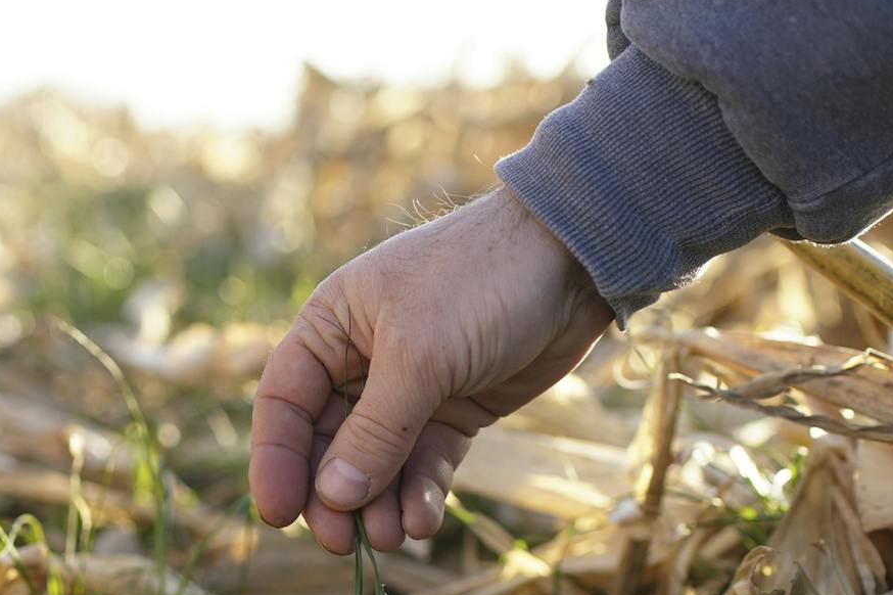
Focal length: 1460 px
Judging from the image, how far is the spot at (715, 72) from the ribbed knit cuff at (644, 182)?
0.05 metres.
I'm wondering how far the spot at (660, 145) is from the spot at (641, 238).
0.03 metres.
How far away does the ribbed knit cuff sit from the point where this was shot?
0.54 metres.
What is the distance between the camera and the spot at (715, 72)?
0.52 metres.
